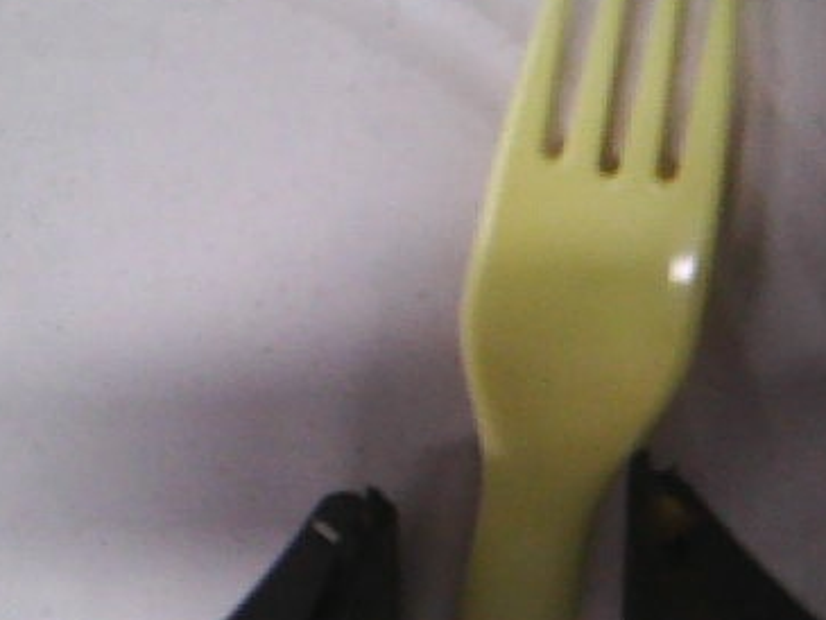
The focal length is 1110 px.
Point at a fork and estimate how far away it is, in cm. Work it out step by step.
Location: (598, 218)
Edge pixels: (465, 368), (660, 407)
Size in pixels = sqrt((660 - 465)^2 + (407 - 368)^2) = 199 px
Actual size: about 2.2 cm
Distance = focal length * actual size / size in pixels = 1110 * 2.2 / 199 = 12.3 cm
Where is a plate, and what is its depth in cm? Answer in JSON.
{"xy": [145, 37], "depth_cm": 12.8}
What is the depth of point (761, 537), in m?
0.13
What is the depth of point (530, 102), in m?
0.12
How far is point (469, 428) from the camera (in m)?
0.13
